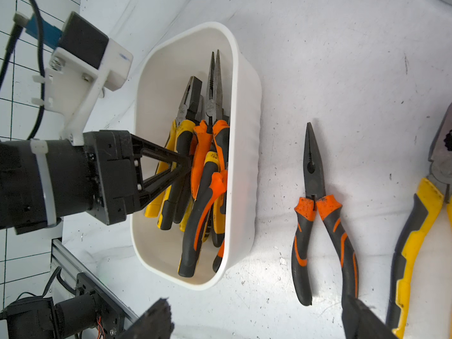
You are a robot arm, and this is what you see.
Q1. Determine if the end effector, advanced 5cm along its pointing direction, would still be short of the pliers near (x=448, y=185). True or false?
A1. True

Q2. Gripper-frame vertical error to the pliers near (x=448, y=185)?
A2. The up/down offset of the pliers near (x=448, y=185) from the tool axis, in the gripper's frame, is 2.4cm up.

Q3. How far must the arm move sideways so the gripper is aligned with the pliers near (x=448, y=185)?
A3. 13.0cm right.

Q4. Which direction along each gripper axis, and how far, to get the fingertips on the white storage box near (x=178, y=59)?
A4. The white storage box is 9.8cm left, 10.3cm up and 23.3cm forward.

